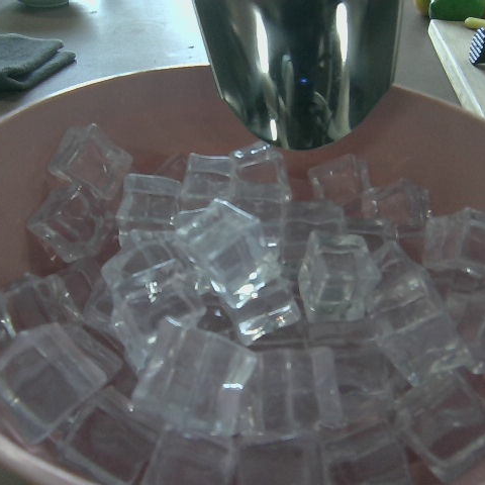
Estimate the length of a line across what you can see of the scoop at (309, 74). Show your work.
Physical size: about 7.7 cm
Edges: (214, 74), (393, 74)
Size in the image = 393 - 214 = 179 px
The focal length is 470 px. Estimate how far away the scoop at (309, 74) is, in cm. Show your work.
Distance from the camera = focal length * physical size / size in the image = 470 * 7.7 / 179 = 20.2 cm
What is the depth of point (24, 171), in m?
0.184
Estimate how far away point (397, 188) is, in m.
0.202
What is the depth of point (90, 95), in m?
0.203
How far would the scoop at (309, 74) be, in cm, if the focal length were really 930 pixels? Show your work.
Distance from the camera = focal length * physical size / size in the image = 930 * 7.7 / 179 = 40.0 cm
